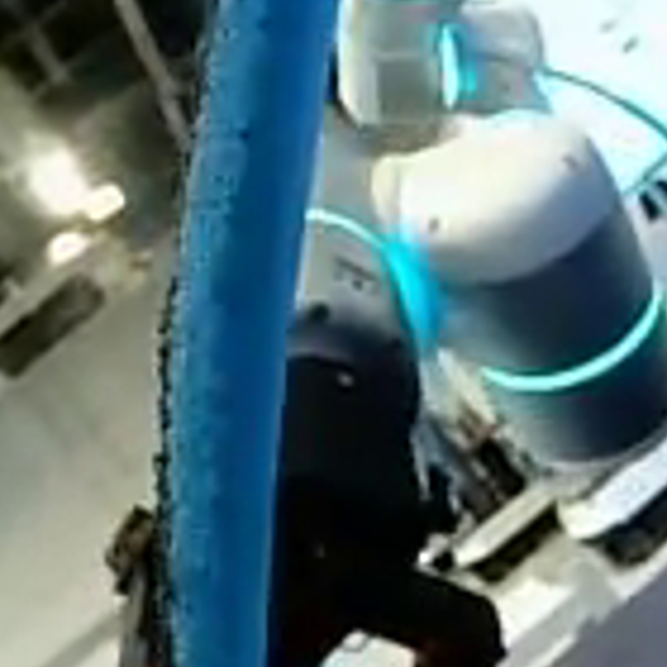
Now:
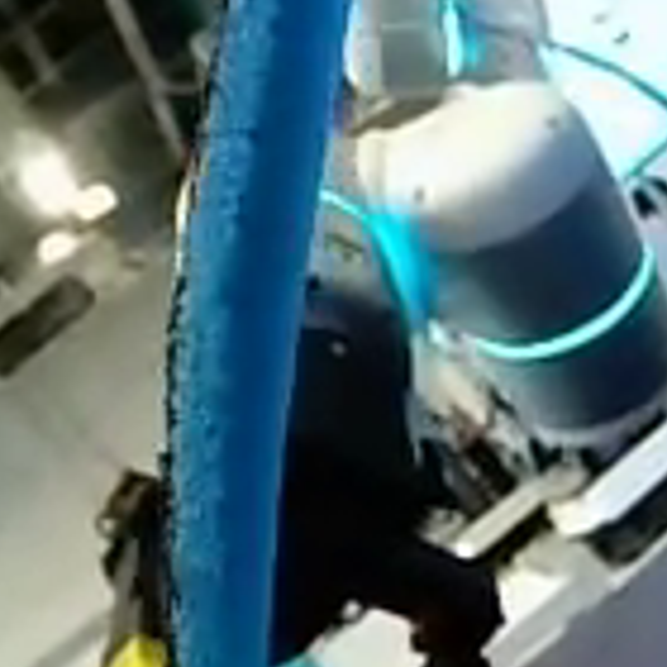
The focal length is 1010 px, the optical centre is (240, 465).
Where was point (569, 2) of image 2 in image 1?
[571, 21]
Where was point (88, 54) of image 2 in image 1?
[96, 54]
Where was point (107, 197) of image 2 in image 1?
[116, 197]
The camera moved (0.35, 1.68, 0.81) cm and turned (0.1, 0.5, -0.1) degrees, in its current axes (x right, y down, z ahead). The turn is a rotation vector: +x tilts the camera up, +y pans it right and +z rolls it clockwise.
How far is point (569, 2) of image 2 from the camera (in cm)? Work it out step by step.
Same point in image 1: (571, 21)
Lens distortion: too large to triangulate
Depth ≈ 180.8 cm
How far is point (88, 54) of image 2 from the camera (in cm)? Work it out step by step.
Same point in image 1: (96, 54)
Lens distortion: too large to triangulate
Depth ≈ 734.1 cm
